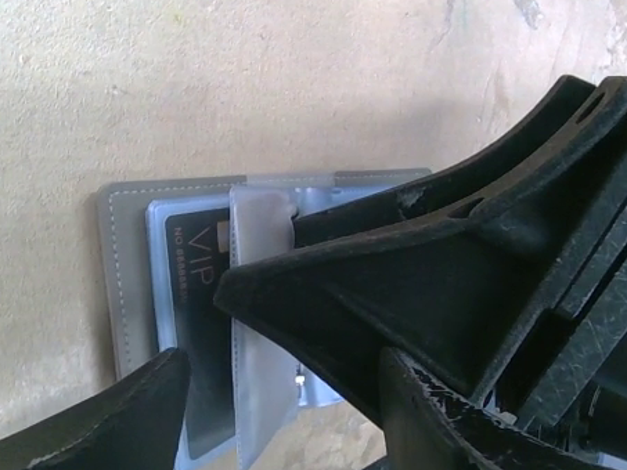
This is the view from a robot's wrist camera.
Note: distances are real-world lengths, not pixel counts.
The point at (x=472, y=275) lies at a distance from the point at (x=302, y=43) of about 13.1 cm.
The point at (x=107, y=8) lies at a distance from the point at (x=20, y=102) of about 4.0 cm.
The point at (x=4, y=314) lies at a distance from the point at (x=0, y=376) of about 1.9 cm.
